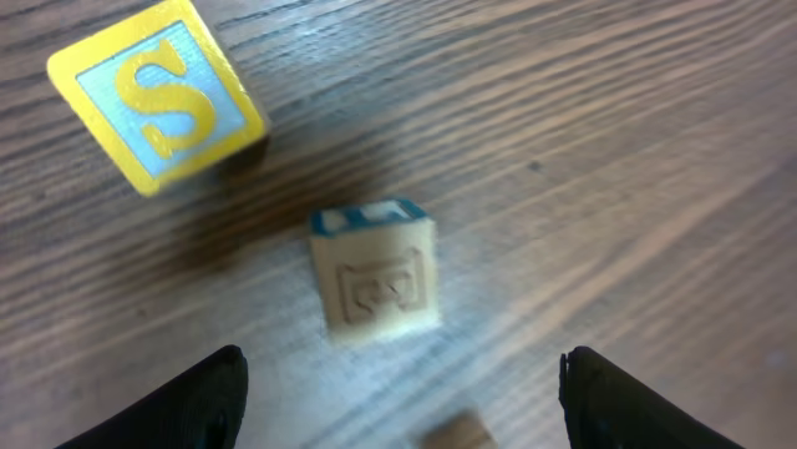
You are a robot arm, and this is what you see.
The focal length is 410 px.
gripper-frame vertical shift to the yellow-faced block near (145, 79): Up 0.063 m
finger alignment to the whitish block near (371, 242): Left 0.006 m, up 0.027 m
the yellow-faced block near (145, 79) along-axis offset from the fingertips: 0.011 m
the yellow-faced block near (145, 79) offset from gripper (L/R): Left 0.048 m
